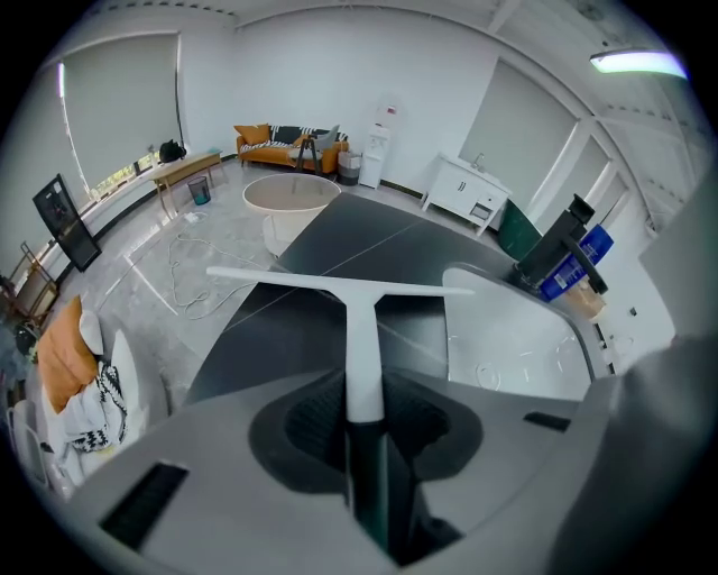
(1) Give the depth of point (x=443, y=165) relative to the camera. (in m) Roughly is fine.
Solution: 1.66 m
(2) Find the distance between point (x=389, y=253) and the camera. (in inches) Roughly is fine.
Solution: 8 in
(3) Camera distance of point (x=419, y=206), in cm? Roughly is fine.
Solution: 220 cm
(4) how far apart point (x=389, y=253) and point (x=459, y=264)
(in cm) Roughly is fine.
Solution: 11 cm
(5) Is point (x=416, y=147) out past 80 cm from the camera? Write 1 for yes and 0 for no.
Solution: 1
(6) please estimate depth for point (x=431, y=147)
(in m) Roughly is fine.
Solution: 1.85 m
